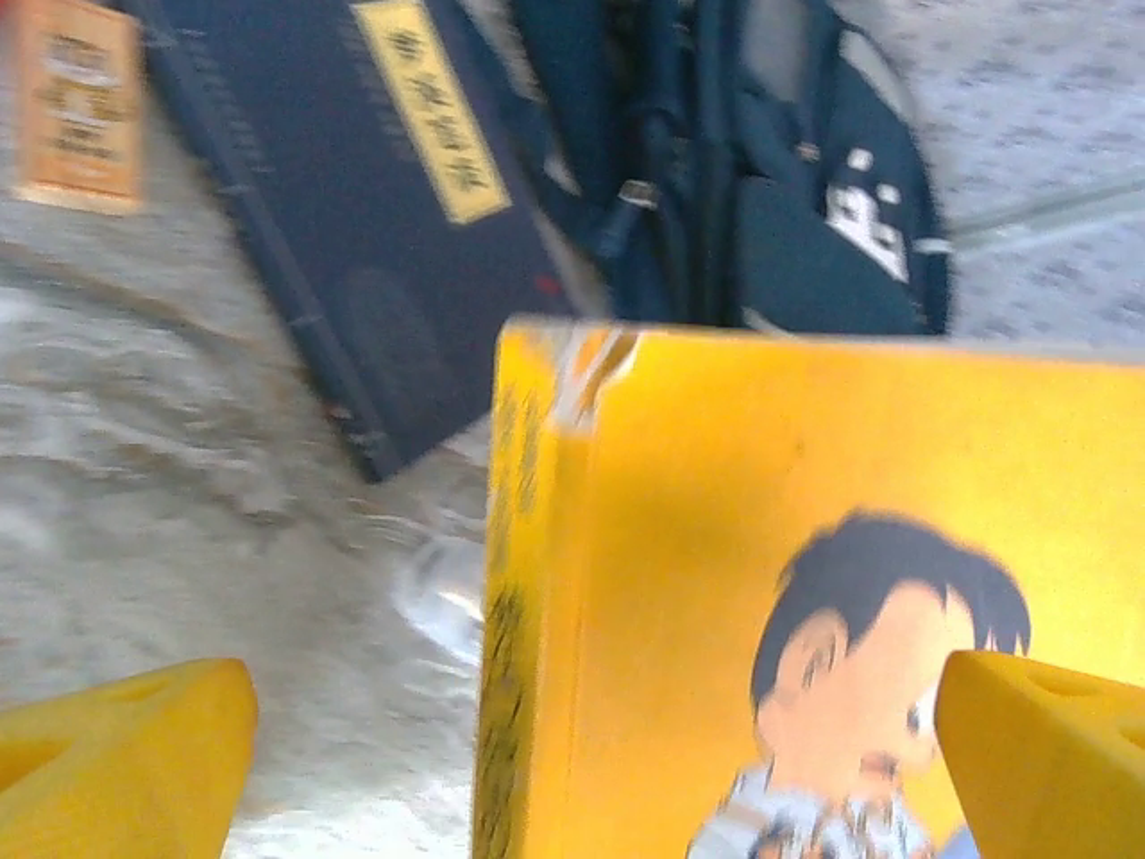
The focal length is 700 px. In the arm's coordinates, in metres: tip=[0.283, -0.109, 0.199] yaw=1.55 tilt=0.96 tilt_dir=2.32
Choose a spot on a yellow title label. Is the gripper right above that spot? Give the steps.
Yellow title label: at (407, 49)
Where the gripper would land: (514, 679)
Gap right in the image: about 0.062 m, ignoring height (the point only appears left of the landing spot because of the viewpoint)
Gap up in the image: about 0.223 m
Image right, in the arm's axes = (cos(yaw), sin(yaw)) = (cos(1.55), sin(1.55)) = (0.021, 1.000)
Image up, in the arm's axes = (-sin(yaw), cos(yaw)) = (-1.000, 0.021)
Move = gap right * image right + gap up * image up = 0.062 * (0.021, 1.000) + 0.223 * (-1.000, 0.021) = (-0.222, 0.067) m
New position = tip + move = (0.283, -0.109) + (-0.222, 0.067) = (0.061, -0.042) m
Distance to move = sqrt((-0.222)^2 + 0.067^2) = 0.232 m
Lined up (within 0.02 m)? 0.232 >= 0.02, so no
